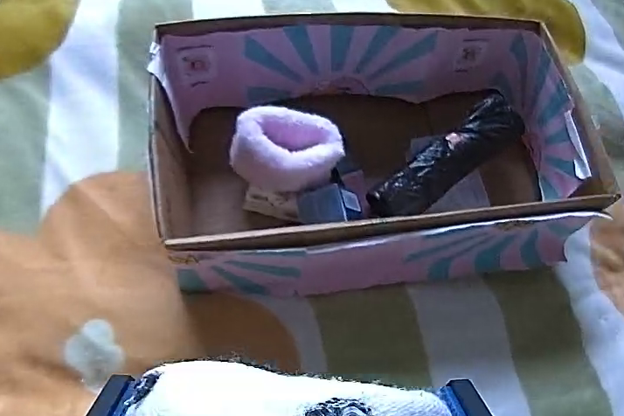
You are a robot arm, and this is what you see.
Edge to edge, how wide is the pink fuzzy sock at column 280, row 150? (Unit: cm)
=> 7.2
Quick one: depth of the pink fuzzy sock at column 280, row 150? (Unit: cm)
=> 35.5
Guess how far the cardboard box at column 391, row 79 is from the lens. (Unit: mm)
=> 430
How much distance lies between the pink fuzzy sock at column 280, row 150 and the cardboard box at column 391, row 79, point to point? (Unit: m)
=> 0.140
